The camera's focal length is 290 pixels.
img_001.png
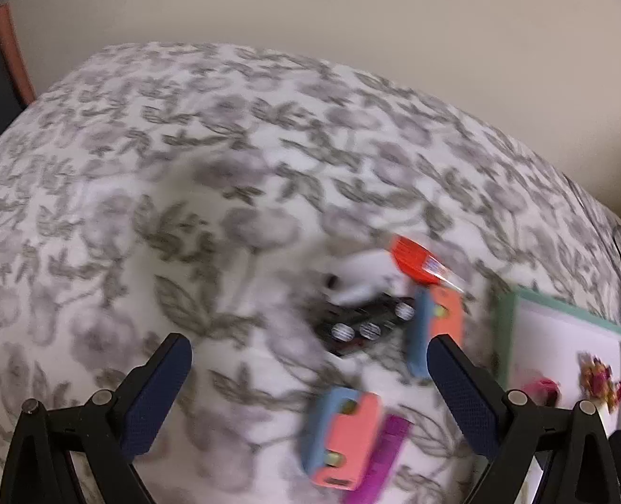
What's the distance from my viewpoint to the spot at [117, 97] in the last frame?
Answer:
329 mm.
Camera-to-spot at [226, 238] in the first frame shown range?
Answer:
234 mm.
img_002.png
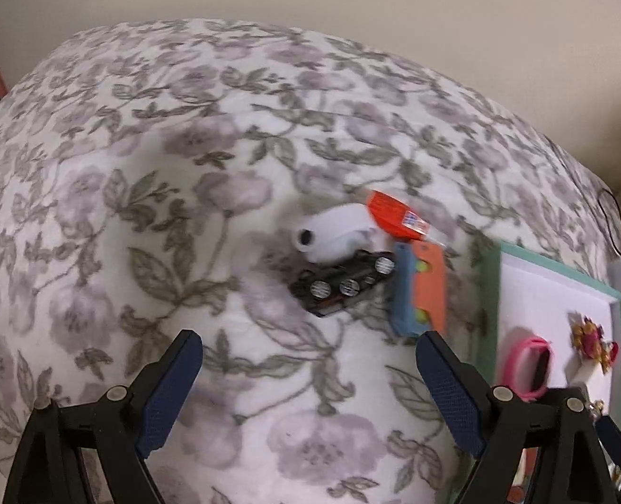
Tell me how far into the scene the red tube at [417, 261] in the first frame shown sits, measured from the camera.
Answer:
219 mm.
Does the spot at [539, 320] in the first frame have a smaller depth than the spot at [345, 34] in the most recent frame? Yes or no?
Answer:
Yes.
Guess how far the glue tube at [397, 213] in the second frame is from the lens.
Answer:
216 mm.
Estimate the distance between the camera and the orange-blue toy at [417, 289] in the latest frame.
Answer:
193 mm.
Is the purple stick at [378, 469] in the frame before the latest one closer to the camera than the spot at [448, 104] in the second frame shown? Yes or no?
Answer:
Yes.
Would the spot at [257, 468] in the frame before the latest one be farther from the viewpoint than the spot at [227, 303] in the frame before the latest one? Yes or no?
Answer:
No.
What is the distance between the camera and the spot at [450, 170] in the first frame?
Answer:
297 mm.
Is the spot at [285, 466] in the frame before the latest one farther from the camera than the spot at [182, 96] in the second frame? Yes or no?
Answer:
No.
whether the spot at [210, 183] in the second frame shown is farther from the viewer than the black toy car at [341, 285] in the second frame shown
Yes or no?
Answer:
Yes.
